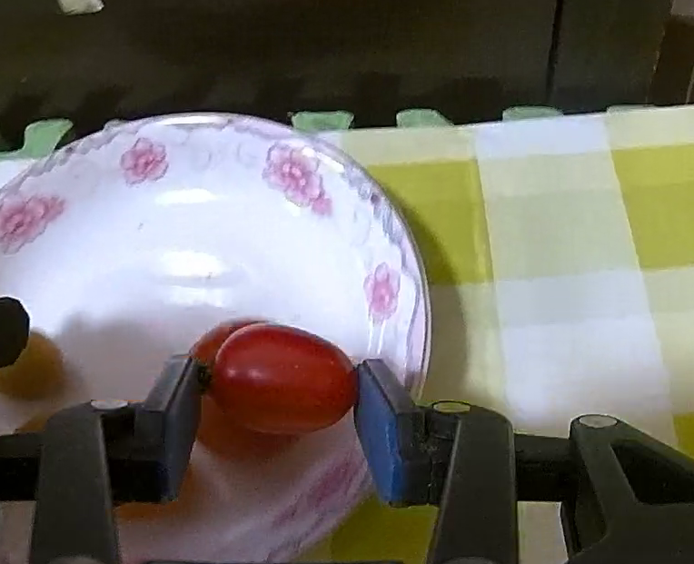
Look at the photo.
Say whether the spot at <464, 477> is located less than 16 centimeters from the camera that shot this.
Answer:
yes
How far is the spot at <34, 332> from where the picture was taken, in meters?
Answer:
about 0.214 meters
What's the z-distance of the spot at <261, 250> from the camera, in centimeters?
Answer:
about 24.6 centimeters
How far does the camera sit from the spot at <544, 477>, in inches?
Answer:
about 3.7 inches
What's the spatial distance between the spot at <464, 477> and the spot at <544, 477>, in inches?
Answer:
about 0.8 inches
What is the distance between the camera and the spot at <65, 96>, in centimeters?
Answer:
about 29.8 centimeters
